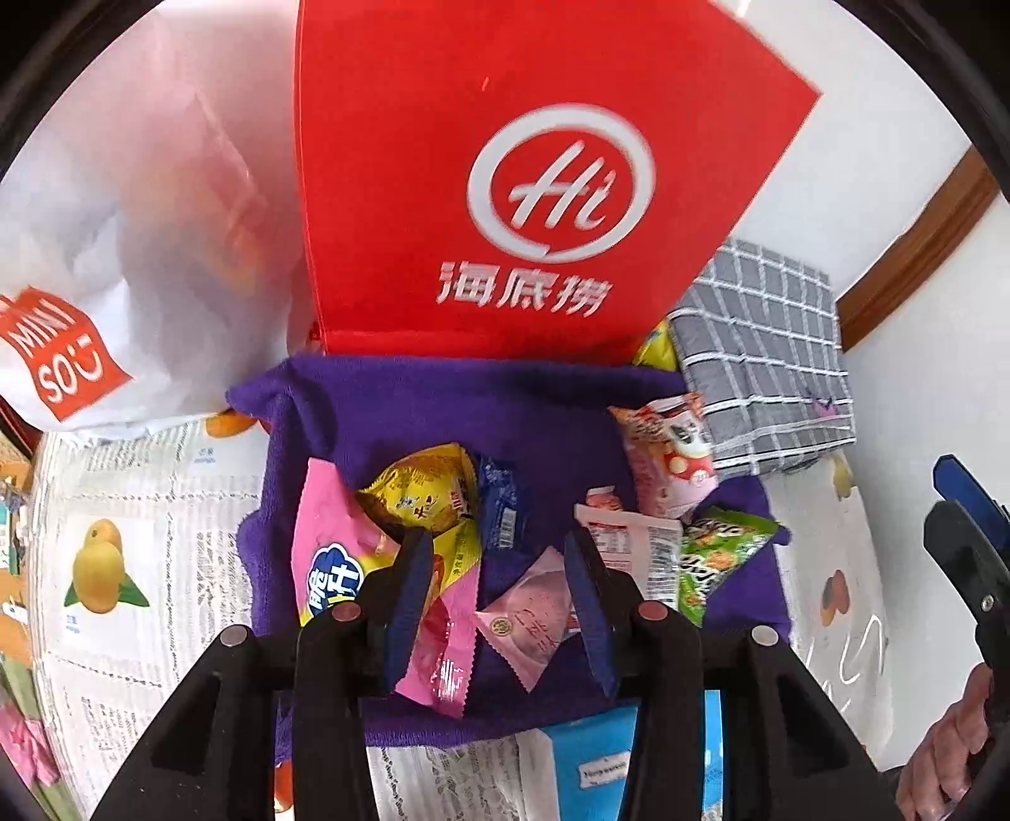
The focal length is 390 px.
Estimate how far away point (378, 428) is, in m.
0.23
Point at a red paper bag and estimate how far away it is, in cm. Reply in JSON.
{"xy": [521, 180], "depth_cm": 13.5}
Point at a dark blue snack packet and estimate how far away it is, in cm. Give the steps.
Pixel: (503, 511)
Endpoints: (500, 462), (503, 549)
Size in the image = sqrt((503 - 500)^2 + (549 - 462)^2) = 87 px
True size: about 4.6 cm
Depth = focal length * true size / size in the image = 390 * 4.6 / 87 = 20.6 cm
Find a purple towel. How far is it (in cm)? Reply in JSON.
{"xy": [352, 412], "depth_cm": 22.4}
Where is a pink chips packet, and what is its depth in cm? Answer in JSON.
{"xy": [524, 623], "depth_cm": 18.2}
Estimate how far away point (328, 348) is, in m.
0.21
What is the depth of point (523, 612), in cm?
18.5
